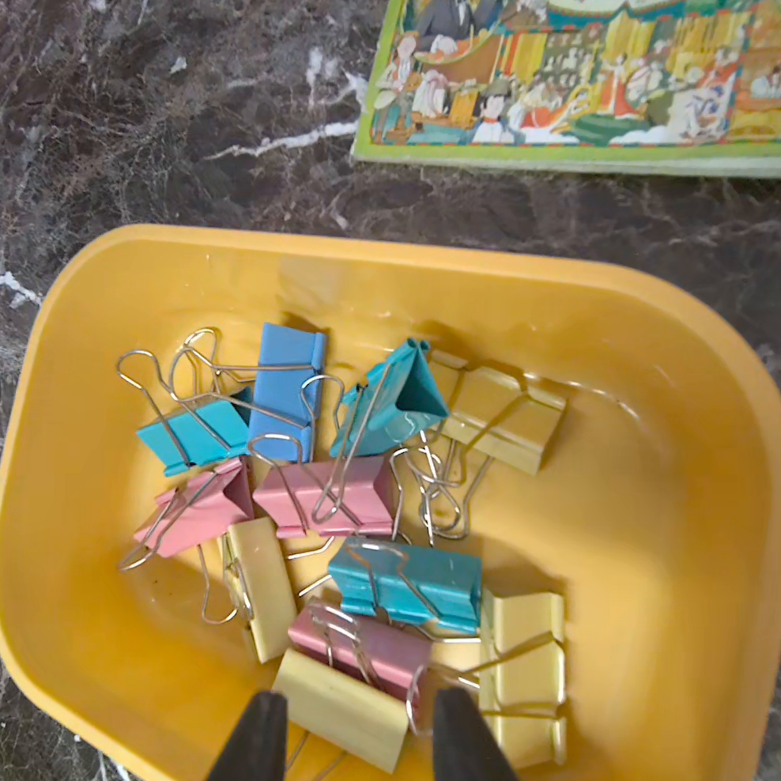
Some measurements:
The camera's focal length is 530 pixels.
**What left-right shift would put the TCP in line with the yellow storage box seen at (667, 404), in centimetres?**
My estimate is 10 cm right.

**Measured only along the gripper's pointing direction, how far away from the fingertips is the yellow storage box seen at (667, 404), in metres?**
The yellow storage box seen at (667, 404) is 0.09 m ahead.

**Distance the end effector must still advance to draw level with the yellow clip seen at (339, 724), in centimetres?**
6 cm along the approach axis.

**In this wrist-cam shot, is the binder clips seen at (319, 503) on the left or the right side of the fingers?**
I'd say left.

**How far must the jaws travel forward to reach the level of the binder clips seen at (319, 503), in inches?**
That'd be 4 in.

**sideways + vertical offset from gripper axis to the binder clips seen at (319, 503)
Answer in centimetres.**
To line the gripper up with the binder clips seen at (319, 503) in its own frame, it should move 1 cm left and 3 cm down.

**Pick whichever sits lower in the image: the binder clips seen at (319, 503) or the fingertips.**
The fingertips are lower in the image.

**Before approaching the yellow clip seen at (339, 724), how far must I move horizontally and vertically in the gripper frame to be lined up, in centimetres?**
The alignment correction needed for the yellow clip seen at (339, 724) in gripper coordinates is 1 cm left and 8 cm down.

